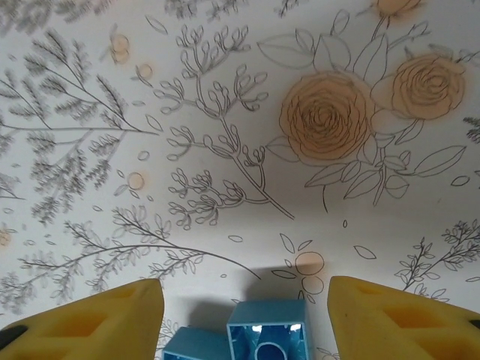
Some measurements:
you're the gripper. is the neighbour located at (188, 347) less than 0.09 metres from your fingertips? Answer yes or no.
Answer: Yes
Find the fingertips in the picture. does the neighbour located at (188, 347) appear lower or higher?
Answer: Lower
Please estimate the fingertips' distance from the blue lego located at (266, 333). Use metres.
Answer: 0.041 metres
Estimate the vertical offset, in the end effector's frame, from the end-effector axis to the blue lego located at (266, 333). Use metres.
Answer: 0.038 metres down
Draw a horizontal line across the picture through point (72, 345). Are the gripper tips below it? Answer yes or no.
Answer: No
